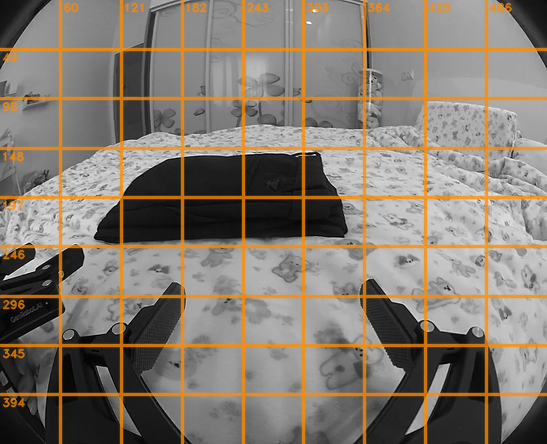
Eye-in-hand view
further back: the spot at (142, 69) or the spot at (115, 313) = the spot at (142, 69)
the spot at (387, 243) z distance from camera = 20.3 cm
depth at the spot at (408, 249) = 18.7 cm
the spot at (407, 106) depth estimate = 127.6 cm
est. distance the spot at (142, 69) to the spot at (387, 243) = 277.0 cm
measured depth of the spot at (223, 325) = 12.5 cm
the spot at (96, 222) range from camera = 25.1 cm
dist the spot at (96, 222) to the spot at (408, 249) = 43.1 cm
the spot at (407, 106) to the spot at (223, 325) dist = 190.5 cm
